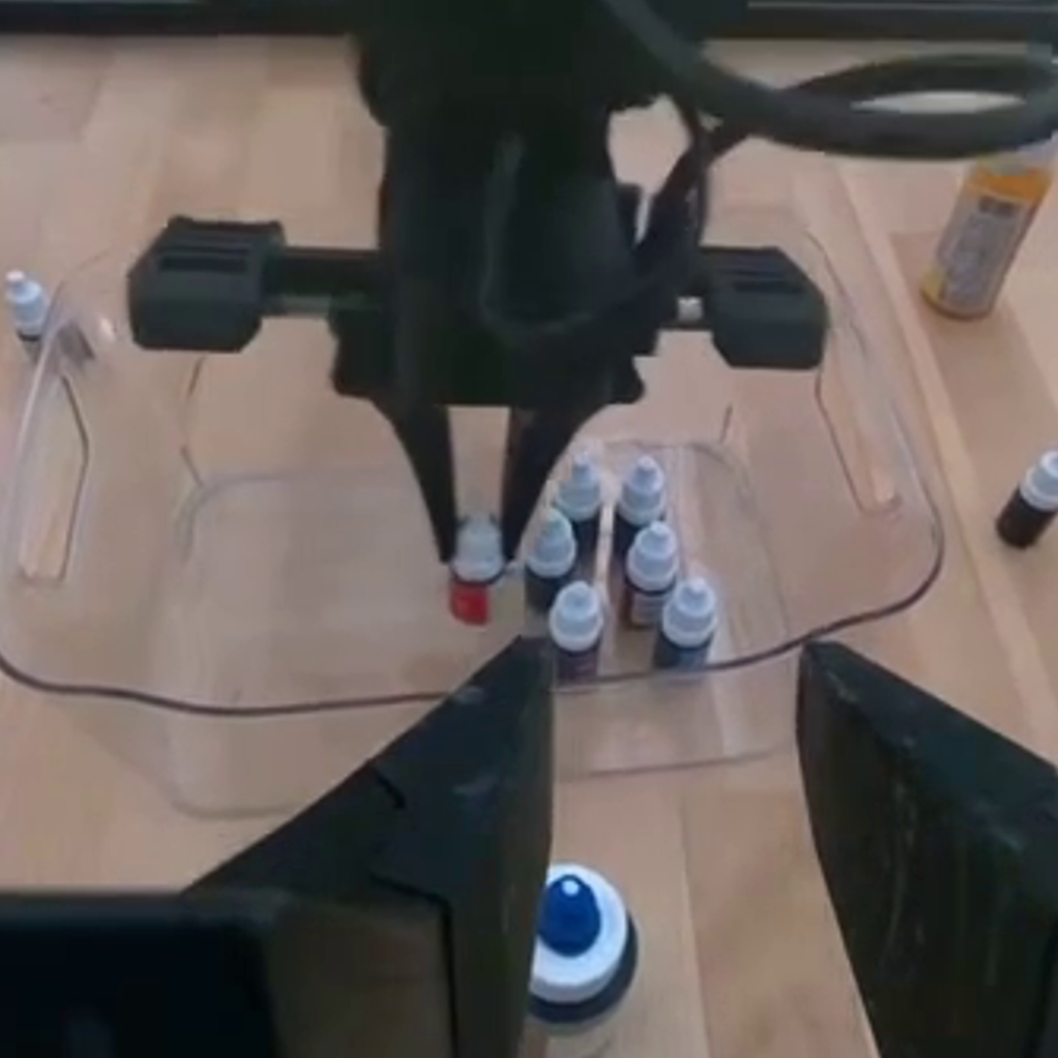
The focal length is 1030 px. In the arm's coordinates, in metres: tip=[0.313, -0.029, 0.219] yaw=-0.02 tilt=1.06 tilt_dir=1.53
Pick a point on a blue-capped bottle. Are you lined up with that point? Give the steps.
Blue-capped bottle: pixel (570, 961)
Spot straight below the gripper: below the picture
Error right in the picture ~ -0.006 m
Error up in the picture ~ 0.019 m
Picture right, in the arm's axes = (cos(yaw), sin(yaw)) = (cos(-0.02), sin(-0.02)) = (1.000, -0.020)
Picture up, in the arm's axes = (-sin(yaw), cos(yaw)) = (0.020, 1.000)
Move = error right * picture right + error up * picture up = -0.006 * (1.000, -0.020) + 0.019 * (0.020, 1.000) = (-0.006, 0.019) m
Target = tip + move = (0.313, -0.029) + (-0.006, 0.019) = (0.307, -0.010) m
Length of the move = sqrt((-0.006)**2 + 0.019**2) = 0.01992 m
Lined up (within 0.02 m)? 0.01992 < 0.02, so yes
